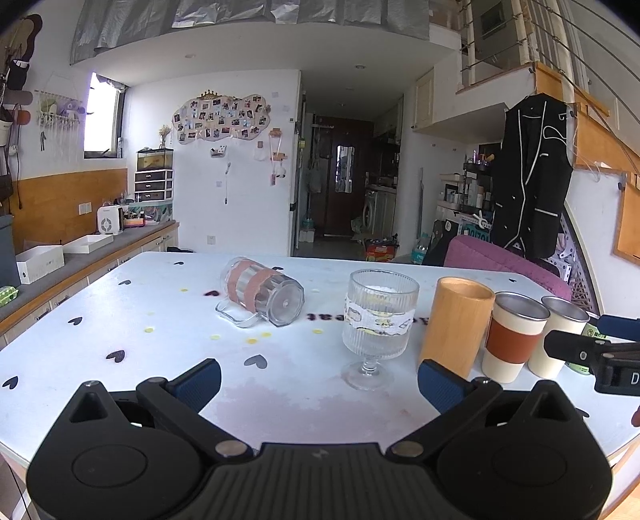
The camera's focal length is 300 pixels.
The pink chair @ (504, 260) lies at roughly 95.6 cm from the camera.
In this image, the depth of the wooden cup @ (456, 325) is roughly 28.4 cm.
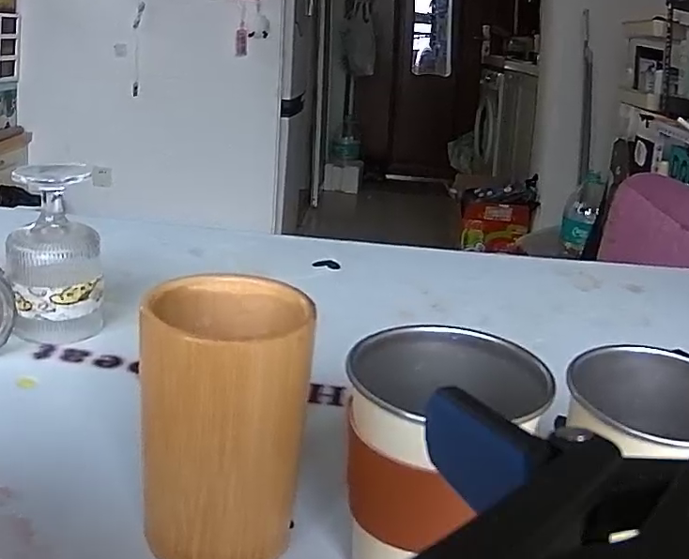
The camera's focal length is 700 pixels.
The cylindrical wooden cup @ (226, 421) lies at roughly 24.9 cm from the camera.
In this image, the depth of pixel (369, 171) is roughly 464.1 cm.
